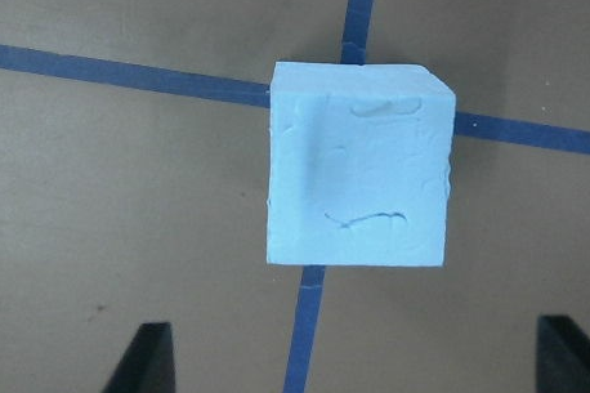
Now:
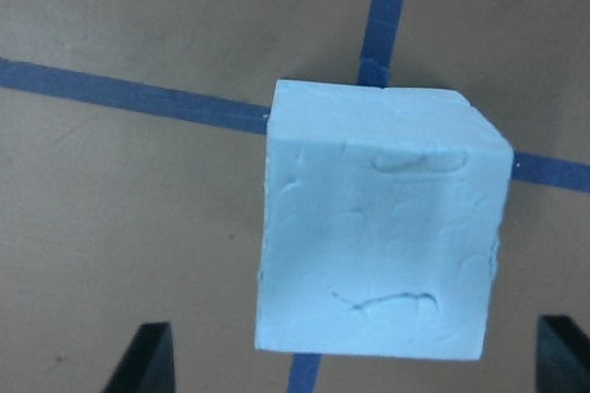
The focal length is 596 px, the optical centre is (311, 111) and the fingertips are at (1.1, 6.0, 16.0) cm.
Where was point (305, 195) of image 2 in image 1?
[301, 136]
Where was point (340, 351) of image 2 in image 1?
[333, 262]
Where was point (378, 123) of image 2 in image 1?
[355, 83]
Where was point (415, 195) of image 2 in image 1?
[384, 133]
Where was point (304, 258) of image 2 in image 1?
[302, 187]
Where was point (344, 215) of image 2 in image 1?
[331, 152]
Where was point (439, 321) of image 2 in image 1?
[409, 234]
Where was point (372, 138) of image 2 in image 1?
[350, 92]
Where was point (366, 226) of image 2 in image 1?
[348, 160]
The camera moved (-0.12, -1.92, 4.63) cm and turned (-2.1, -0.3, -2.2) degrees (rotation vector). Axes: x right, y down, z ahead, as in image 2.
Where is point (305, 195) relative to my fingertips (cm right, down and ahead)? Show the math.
Same point in image 1: (301, 136)
Lens distortion: small
Without the rotation = (301, 136) rotated by (2.1, 0.3, 2.2) degrees = (304, 114)
Disparity in y = 114 − 195 = -81 px
Pixels from centre = 114 − 111 = 3 px
Depth = (focal length × move down − pixels from centre × move ahead) ÷ disparity = (596 × (-1.92) − 3 × 4.63) ÷ (-81) = (-1144.32 − 13.89) ÷ (-81) = -1158.21 ÷ (-81) = 14.3 cm
Right of the camera = (x − centre x) × depth ÷ focal length = (305 − 311) × 14.3 ÷ 596 = -0.1 cm
Down from the camera = (y − centre y) × depth ÷ focal length = (195 − 111) × 14.3 ÷ 596 = 2.0 cm
Offset = (right, down, depth) − fingertips = (-0.1, 2.0, 14.3) − (1.1, 6.0, 16.0) = (-1.2, -4.0, -1.7) cm
Between the fingers? no
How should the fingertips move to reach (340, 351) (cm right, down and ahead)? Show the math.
Same point in image 1: (333, 262)
Lens distortion: small
Without the rotation = (333, 262) rotated by (2.1, 0.3, 2.2) degrees = (331, 240)
Disparity in y = 240 − 351 = -111 px
Pixels from centre = 240 − 111 = 129 px
Depth = (focal length × move down − pixels from centre × move ahead) ÷ disparity = (596 × (-1.92) − 129 × 4.63) ÷ (-111) = (-1144.32 − 597.27) ÷ (-111) = -1741.59 ÷ (-111) = 15.7 cm
Right of the camera = (x − centre x) × depth ÷ focal length = (340 − 311) × 15.7 ÷ 596 = 0.8 cm
Down from the camera = (y − centre y) × depth ÷ focal length = (351 − 111) × 15.7 ÷ 596 = 6.3 cm
Offset = (right, down, depth) − fingertips = (0.8, 6.3, 15.7) − (1.1, 6.0, 16.0) = (-0.3, 0.3, -0.3) cm
Between the fingers? yes
